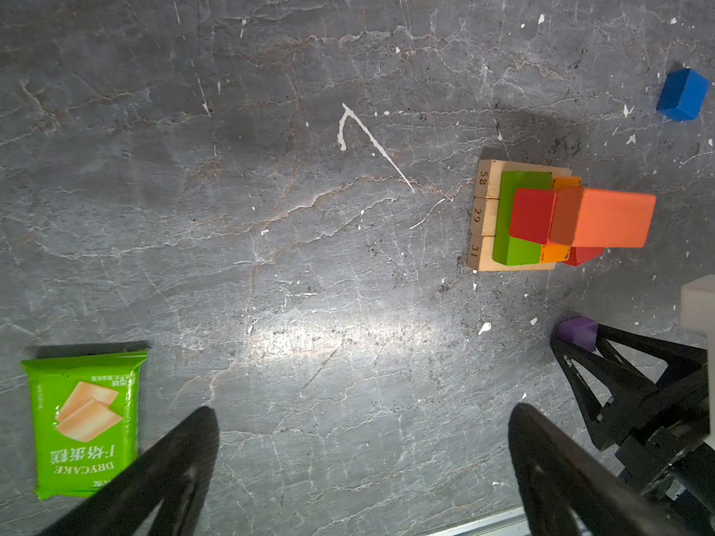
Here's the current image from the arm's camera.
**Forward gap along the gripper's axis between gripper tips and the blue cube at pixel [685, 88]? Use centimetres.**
21.1

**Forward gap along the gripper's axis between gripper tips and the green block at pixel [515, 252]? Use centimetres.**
12.3

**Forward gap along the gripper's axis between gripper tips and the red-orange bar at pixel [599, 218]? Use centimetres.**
9.0

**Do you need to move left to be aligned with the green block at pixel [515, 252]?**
nope

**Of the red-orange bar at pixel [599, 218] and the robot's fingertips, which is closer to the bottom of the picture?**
the robot's fingertips

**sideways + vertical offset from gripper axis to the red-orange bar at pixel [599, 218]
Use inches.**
right by 5.0; up by 1.2

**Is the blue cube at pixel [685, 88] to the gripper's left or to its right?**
right

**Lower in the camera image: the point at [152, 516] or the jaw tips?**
the point at [152, 516]

